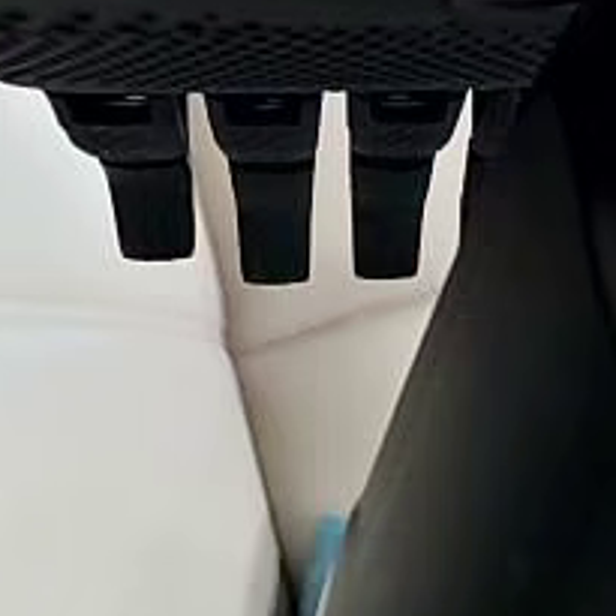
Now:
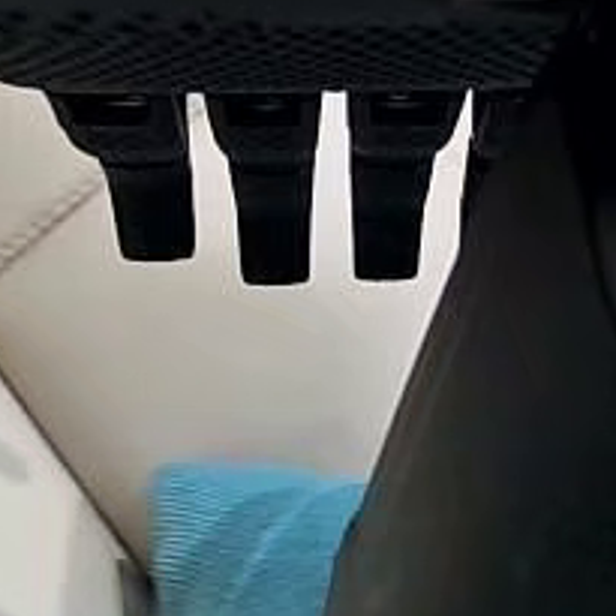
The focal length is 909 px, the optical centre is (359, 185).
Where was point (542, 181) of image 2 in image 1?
on the gripper
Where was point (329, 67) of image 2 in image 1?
on the gripper
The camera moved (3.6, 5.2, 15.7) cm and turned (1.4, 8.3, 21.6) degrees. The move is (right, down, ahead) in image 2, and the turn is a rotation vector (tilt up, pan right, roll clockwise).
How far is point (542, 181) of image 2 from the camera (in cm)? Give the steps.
In image 1: it moves with the camera, so can't triangulate
Depth by eye: about 6.9 cm
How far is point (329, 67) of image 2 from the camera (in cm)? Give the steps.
In image 1: it moves with the camera, so can't triangulate
Depth by eye: about 8.6 cm
